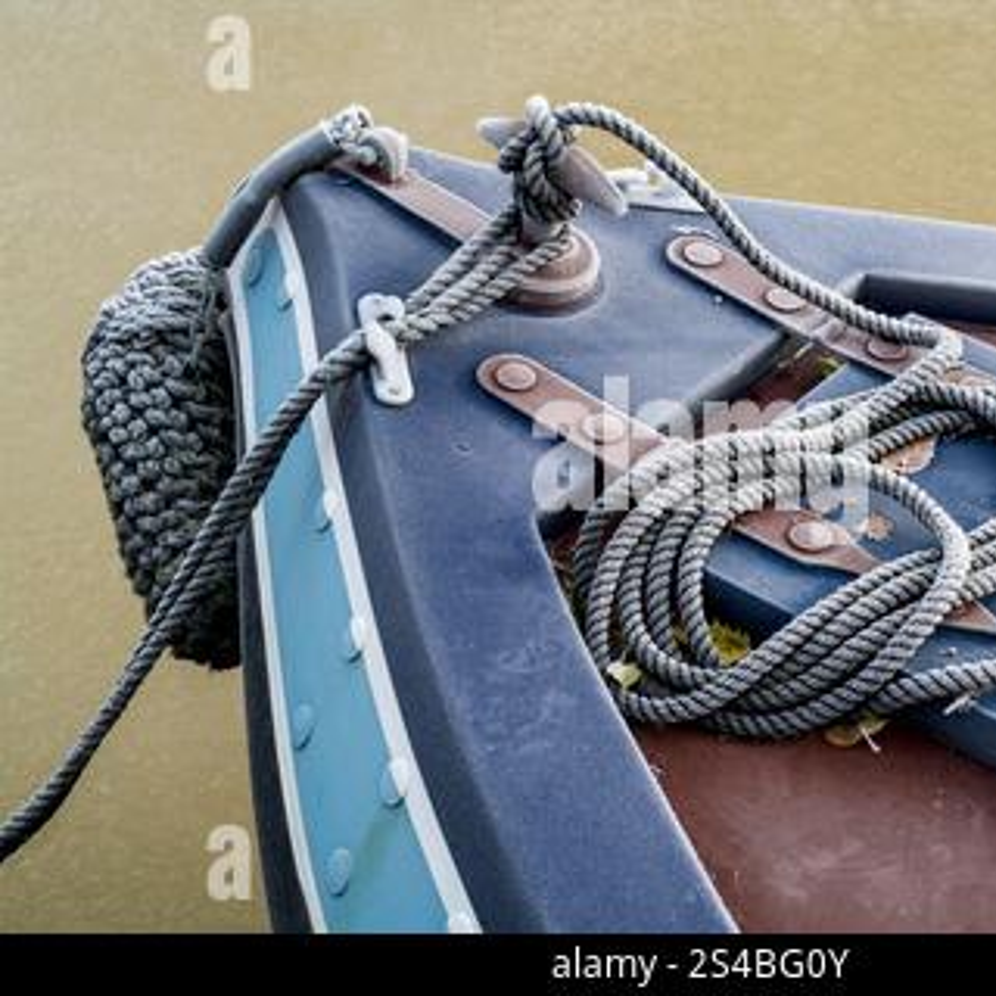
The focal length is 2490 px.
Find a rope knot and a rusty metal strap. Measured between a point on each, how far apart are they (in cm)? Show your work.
Rope knot: pixel (549, 169), depth ≈ 204.2 cm
Rusty metal strap: pixel (639, 443), depth ≈ 199.5 cm
Gap across the image ≈ 23.8 cm
Depth gap = 204.2 - 199.5 = 4.7 cm
Straight-line distance = √(gap across the image² + depth gap²) = √(23.8² + 4.7²) = 24.3 cm
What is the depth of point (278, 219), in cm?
223.8
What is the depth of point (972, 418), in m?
2.040
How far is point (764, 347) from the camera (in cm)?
212.5
